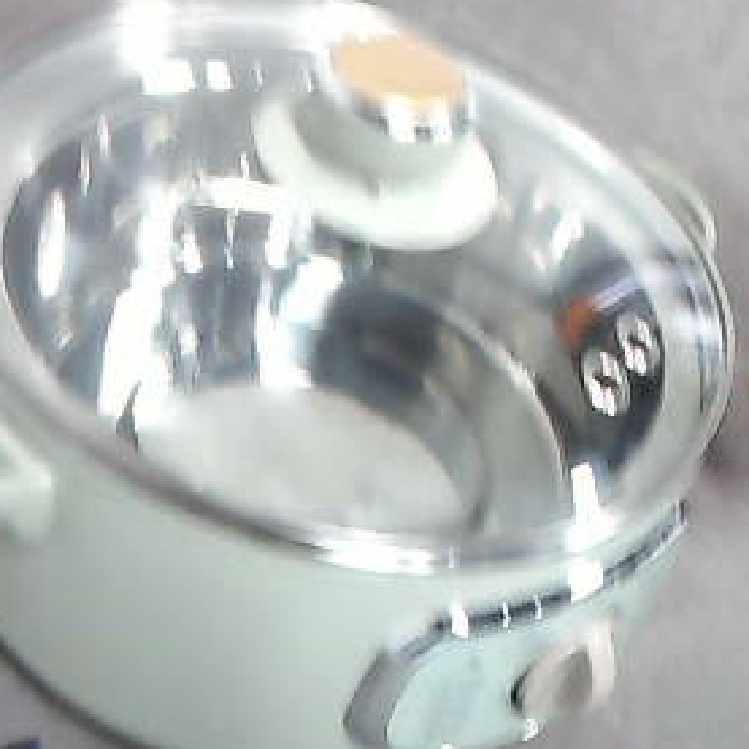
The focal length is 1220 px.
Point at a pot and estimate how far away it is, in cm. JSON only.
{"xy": [323, 360], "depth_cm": 49.9}
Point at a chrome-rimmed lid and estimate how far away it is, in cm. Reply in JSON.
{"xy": [401, 404], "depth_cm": 50.2}
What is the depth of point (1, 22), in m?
0.62
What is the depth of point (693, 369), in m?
0.40
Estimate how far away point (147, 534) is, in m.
0.31
